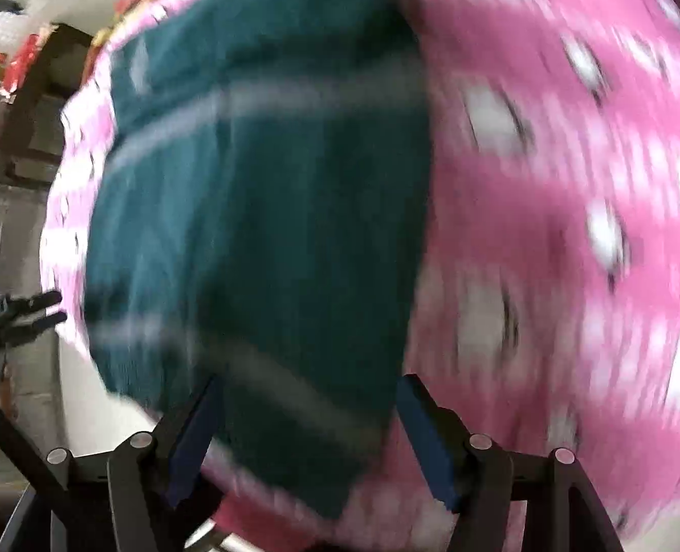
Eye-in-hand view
Prompt: Estimate the camera's range to the point at (542, 141). [cm]
Response: 16.6 centimetres

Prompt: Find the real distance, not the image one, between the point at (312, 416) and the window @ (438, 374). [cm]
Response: I don't see a window.

Prompt: Has the point at (308, 278) got more than 29 centimetres of space between it and the camera? (Y/N)
Response: N

